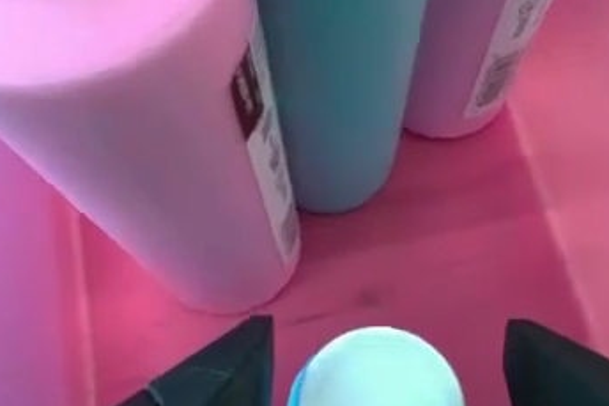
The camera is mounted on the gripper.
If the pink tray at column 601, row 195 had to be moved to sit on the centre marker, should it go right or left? Left.
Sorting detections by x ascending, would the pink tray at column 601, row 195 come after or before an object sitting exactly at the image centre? After.
